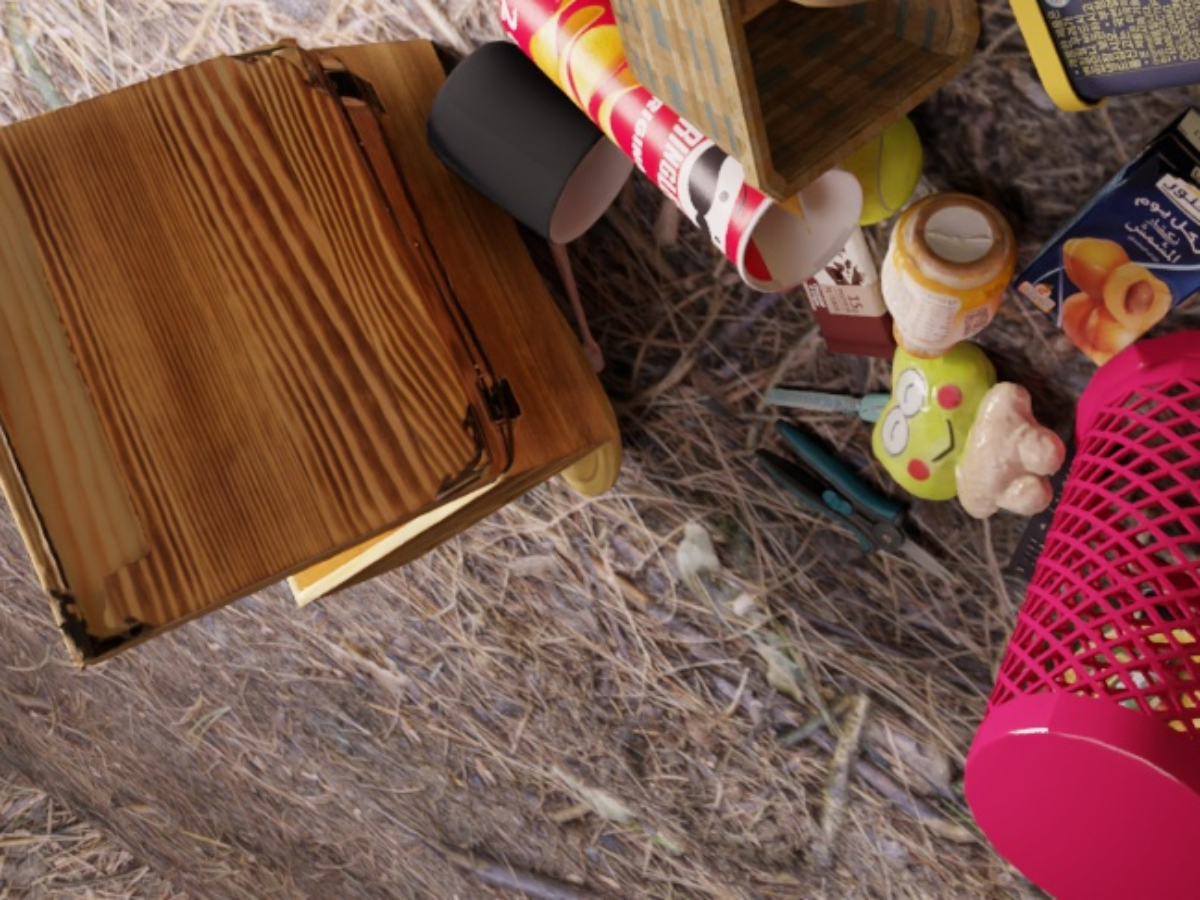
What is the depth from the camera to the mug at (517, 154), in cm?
97.6
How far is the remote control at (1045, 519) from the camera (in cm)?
95.3
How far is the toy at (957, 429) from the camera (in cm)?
91.5
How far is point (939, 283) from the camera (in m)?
0.834
